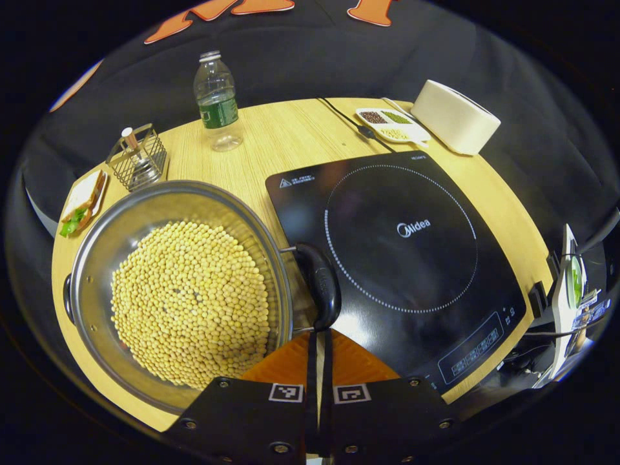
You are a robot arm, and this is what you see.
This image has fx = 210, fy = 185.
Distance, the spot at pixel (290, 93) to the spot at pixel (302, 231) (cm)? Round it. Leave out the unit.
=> 47
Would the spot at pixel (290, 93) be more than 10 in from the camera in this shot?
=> Yes.
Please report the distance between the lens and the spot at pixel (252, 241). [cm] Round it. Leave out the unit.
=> 16
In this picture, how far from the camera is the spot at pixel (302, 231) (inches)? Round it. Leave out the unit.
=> 7
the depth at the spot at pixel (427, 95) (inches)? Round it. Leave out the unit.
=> 12
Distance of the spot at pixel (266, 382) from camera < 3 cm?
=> No.
